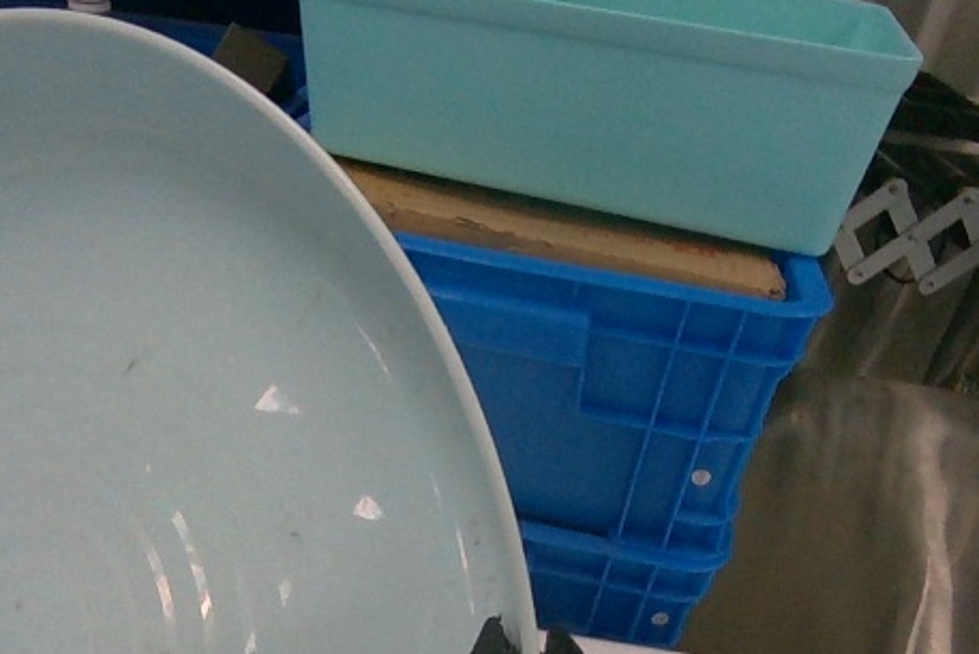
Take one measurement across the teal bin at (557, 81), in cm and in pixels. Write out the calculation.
Physical size ≈ 30.2 cm
Endpoints: (305, 39), (880, 135)
Apparent size = √((880 - 305)² + (135 - 39)²) = 583 px
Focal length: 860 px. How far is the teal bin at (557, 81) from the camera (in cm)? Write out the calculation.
Distance from the camera = focal length × physical size / apparent size = 860 × 30.2 / 583 = 44.5 cm
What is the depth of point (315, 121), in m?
0.495
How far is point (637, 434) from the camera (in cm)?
45.2
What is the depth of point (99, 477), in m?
0.128
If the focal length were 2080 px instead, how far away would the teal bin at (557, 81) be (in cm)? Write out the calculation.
Distance from the camera = focal length × physical size / apparent size = 2080 × 30.2 / 583 = 107.7 cm
